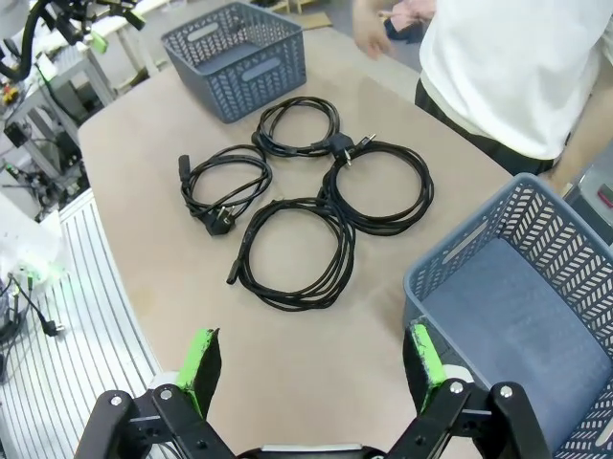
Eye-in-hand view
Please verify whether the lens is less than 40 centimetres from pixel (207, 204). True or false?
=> False.
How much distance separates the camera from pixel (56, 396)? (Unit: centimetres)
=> 54.3 centimetres.
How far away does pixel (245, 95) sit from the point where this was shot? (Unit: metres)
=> 0.611 metres.
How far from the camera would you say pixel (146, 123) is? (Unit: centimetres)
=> 69.8 centimetres.
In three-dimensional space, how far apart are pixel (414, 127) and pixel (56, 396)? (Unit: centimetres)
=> 90.0 centimetres.
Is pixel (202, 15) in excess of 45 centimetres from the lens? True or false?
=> True.
